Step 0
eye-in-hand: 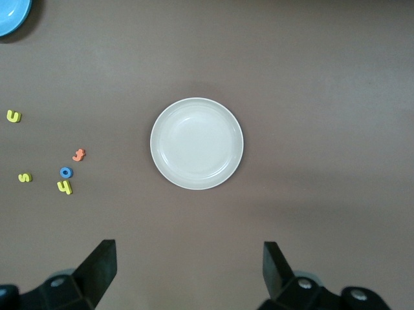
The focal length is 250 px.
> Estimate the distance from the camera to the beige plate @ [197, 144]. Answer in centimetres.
I'd say 55.6 centimetres.
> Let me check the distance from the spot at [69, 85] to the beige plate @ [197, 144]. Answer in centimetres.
That's roughly 31.2 centimetres.
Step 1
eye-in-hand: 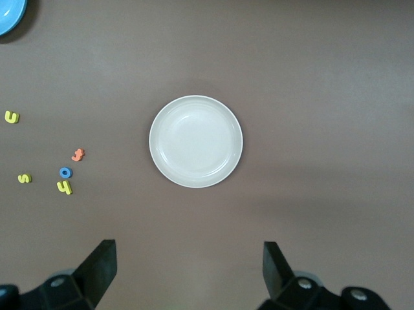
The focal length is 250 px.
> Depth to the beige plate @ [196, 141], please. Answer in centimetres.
It's roughly 55.4 centimetres from the lens.
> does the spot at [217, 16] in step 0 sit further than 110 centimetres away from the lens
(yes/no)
no
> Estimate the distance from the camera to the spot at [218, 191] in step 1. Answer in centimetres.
Close to 58.0 centimetres.
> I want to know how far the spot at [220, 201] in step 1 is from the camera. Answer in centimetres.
Close to 58.5 centimetres.
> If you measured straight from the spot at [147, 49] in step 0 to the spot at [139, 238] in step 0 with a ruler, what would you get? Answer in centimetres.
Roughly 43.7 centimetres in a straight line.
